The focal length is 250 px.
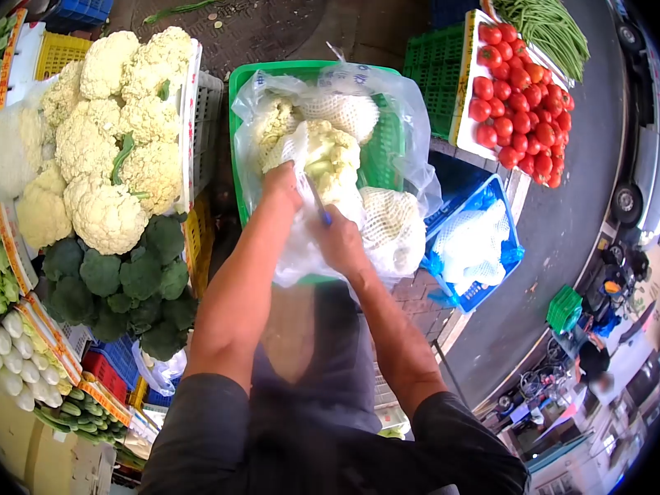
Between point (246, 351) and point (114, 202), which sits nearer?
point (246, 351)

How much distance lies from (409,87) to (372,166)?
32.4 cm

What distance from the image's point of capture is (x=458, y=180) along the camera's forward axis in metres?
0.837

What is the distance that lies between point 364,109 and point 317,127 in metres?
0.124

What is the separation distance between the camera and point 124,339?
98.7 centimetres

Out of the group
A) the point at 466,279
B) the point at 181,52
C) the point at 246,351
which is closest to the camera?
the point at 246,351

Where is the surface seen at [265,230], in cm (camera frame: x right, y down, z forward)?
(-9.6, -2.4, 36.7)

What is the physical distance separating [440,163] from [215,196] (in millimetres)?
921

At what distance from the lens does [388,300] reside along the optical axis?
0.400 meters

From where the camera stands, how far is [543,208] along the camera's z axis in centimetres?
146.2

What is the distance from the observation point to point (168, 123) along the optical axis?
0.406 metres

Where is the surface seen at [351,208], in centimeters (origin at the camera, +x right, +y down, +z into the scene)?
(5.2, -9.2, 59.7)

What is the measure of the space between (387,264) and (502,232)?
0.647 metres

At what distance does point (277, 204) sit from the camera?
1.279 ft

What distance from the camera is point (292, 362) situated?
56.27 inches

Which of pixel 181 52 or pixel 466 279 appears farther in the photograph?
pixel 466 279

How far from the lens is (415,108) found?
0.403m

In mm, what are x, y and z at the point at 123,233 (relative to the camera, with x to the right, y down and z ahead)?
(-394, -22, 366)

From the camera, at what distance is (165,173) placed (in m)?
0.457

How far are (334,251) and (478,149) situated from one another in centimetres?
55.3

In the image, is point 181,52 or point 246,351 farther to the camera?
point 181,52

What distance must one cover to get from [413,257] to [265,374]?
1.567 ft

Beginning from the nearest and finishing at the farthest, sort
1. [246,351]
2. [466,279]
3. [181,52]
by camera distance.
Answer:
[246,351] → [181,52] → [466,279]
